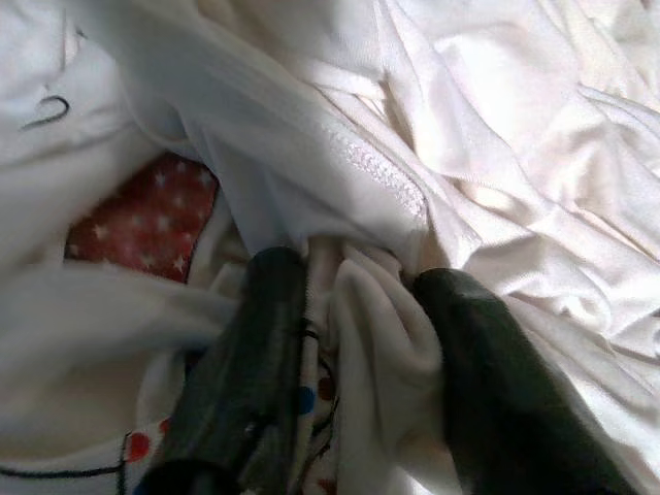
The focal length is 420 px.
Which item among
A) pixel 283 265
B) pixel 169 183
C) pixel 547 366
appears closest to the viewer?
pixel 547 366

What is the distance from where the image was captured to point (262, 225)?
9.4cm

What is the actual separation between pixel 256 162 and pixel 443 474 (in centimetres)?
6.9

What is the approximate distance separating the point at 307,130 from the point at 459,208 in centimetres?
4.7

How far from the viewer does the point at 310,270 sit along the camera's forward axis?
0.090 m

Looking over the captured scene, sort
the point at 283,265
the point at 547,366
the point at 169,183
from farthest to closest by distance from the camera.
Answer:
the point at 169,183 → the point at 283,265 → the point at 547,366

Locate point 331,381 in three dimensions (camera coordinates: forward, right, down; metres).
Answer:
(0.075, 0.001, 0.025)

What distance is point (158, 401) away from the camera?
7.7 cm

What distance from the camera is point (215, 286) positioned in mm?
90

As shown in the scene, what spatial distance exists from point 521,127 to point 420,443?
89mm

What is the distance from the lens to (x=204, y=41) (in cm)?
8.0

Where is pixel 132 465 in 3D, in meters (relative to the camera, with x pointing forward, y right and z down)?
(0.072, -0.034, 0.039)

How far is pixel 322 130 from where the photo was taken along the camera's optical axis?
0.274ft

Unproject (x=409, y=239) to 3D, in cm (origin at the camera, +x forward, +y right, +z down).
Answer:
(9.2, 1.8, -0.1)

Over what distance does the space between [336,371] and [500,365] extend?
0.028 metres

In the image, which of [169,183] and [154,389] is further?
[169,183]

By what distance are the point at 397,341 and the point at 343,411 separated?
0.052 ft

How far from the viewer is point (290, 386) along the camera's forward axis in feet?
0.201

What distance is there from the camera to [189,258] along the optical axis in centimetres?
10.2

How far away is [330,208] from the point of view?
0.275 feet

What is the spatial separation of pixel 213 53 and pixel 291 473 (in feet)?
0.241

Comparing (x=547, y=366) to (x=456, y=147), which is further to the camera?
(x=456, y=147)

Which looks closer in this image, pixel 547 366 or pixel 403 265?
pixel 547 366
